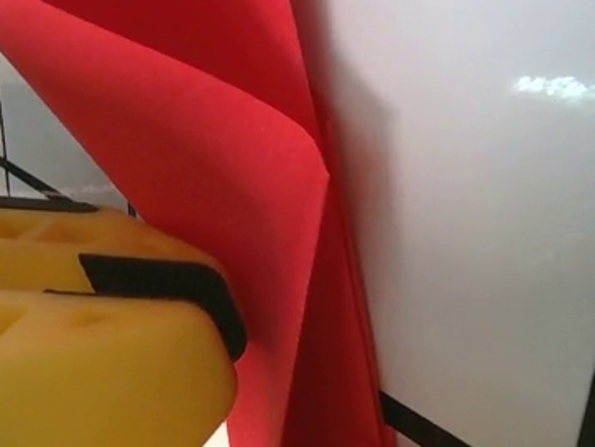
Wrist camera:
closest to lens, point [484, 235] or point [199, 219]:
Point [484, 235]
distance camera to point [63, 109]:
10.6 cm
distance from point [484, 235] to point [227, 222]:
4.2 cm
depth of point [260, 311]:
9.6 cm
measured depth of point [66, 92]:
10.3 cm
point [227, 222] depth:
9.7 cm
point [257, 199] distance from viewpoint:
8.9 cm
